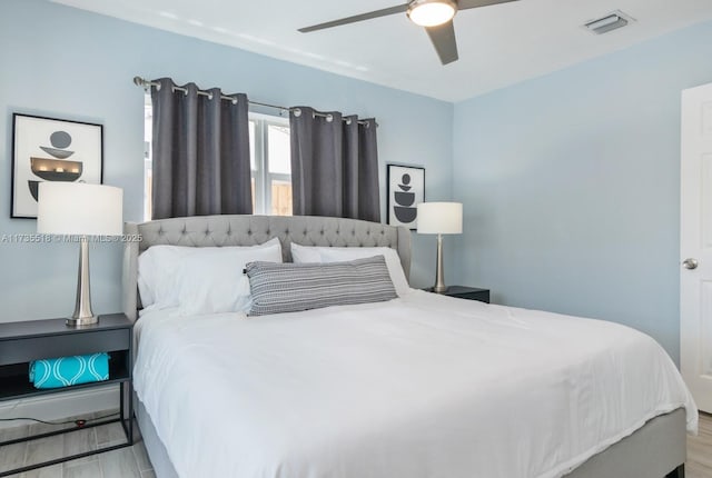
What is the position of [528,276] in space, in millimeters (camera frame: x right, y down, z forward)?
(1580, 340, 3916)

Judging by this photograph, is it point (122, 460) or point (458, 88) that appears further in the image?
point (458, 88)

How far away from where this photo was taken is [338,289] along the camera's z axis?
2.61m

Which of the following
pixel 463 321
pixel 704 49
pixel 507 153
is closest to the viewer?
pixel 463 321

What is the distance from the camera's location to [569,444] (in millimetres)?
1450

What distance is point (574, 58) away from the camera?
343cm

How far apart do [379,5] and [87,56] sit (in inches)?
73.2

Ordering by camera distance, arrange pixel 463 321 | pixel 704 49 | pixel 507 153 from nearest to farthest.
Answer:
pixel 463 321 → pixel 704 49 → pixel 507 153

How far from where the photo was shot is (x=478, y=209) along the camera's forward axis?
436cm

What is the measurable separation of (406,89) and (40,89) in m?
2.91

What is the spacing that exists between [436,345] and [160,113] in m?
2.33

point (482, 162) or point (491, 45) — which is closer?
point (491, 45)

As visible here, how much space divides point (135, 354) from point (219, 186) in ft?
4.08

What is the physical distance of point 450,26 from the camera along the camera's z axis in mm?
2148

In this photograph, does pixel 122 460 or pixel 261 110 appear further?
pixel 261 110

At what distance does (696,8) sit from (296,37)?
8.45 feet

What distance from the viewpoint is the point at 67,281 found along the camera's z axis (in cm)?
264

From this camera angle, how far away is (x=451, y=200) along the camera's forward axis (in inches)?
180

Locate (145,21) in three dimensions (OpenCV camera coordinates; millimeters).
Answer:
(-1391, -1435, 2830)

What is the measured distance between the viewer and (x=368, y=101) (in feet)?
12.9

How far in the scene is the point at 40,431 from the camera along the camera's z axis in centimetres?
248

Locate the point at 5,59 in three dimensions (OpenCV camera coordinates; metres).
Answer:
(-2.03, -1.04, 2.48)

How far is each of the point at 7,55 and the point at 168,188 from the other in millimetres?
1126
